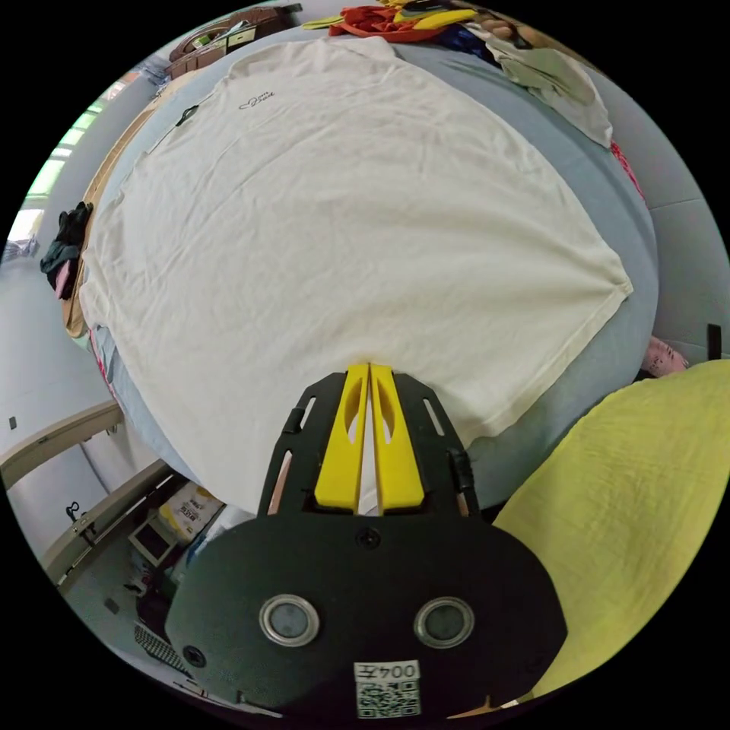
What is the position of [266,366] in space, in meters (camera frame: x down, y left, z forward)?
(-0.007, 0.138, 0.269)

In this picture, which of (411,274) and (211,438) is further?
(211,438)

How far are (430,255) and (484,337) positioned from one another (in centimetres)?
12.1

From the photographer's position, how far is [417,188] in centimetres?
21.1

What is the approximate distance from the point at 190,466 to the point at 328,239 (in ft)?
1.51

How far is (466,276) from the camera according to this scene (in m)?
0.23

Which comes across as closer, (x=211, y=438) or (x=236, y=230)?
(x=236, y=230)

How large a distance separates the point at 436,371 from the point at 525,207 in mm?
279

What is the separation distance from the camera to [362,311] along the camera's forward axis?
0.815 feet

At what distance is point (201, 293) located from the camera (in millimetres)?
254

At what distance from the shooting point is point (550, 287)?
0.22 m

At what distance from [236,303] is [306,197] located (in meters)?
0.17

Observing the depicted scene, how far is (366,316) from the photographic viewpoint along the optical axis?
0.818 feet

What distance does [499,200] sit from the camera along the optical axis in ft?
0.67

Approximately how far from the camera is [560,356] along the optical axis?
23.8 centimetres

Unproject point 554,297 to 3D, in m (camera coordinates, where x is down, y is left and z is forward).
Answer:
(-0.104, -0.260, 0.222)

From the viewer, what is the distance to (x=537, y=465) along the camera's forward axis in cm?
27.6

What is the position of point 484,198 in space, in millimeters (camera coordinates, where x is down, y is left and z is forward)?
(-232, -155, 205)

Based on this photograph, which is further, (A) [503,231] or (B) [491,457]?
(B) [491,457]

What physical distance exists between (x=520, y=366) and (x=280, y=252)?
0.35m

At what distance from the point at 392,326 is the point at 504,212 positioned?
22.8 centimetres
